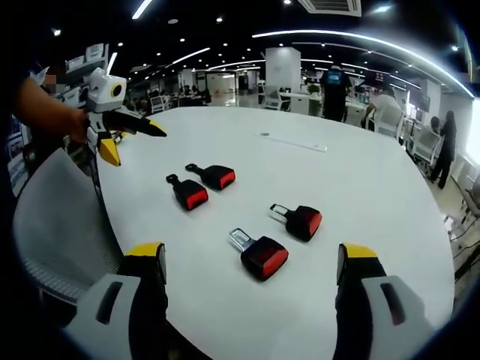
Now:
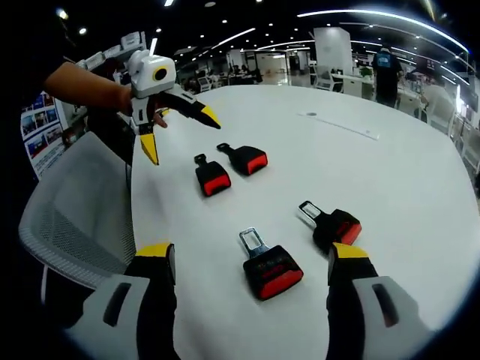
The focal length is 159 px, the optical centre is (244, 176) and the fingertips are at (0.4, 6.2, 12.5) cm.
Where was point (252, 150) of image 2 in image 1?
[221, 168]
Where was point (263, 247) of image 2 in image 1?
[251, 240]
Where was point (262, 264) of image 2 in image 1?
[256, 250]
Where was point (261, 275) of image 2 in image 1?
[258, 258]
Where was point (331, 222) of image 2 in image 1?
[298, 216]
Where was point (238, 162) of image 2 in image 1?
[210, 179]
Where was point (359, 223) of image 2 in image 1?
[319, 212]
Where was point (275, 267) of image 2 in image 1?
[267, 250]
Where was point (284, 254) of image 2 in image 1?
[271, 241]
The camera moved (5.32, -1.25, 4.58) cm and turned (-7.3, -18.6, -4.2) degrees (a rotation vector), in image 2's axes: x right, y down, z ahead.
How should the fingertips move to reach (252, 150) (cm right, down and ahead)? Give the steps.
In image 1: (221, 168)
Lens distortion: small
Without the rotation = (221, 168) rotated by (7.3, 18.6, 4.2) degrees = (275, 147)
Parallax in x = 275 − 252 = 23 px
Pixels from centre = 275 − 244 = 31 px
Depth = (focal length × move right − pixels from centre × move ahead) ÷ parallax = (159 × 5.32 − 31 × 4.58) ÷ 23 = (845.88 − 141.98) ÷ 23 = 703.9 ÷ 23 = 30.6 cm
Right of the camera ≈ 1.4 cm
Down from the camera ≈ -5.1 cm
From the fingertips = (right, down, depth) − fingertips = (1.4, -5.1, 30.6) − (0.4, 6.2, 12.5) = (1.0, -11.3, 18.1) cm
Is that point where the fingertips would close? no
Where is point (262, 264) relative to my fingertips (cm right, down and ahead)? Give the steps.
In image 1: (256, 250)
Lens distortion: large, but it mostly cancels out here
Without the rotation = (256, 250) rotated by (7.3, 18.6, 4.2) degrees = (304, 234)
Parallax in x = 304 − 262 = 42 px
Pixels from centre = 304 − 244 = 60 px
Depth = (focal length × move right − pixels from centre × move ahead) ÷ parallax = (159 × 5.32 − 60 × 4.58) ÷ 42 = (845.88 − 274.8) ÷ 42 = 571.08 ÷ 42 = 13.6 cm
Right of the camera ≈ 1.7 cm
Down from the camera ≈ 8.5 cm
From the fingertips = (right, down, depth) − fingertips = (1.7, 8.5, 13.6) − (0.4, 6.2, 12.5) = (1.3, 2.3, 1.1) cm
Is that point where the fingertips would close? no
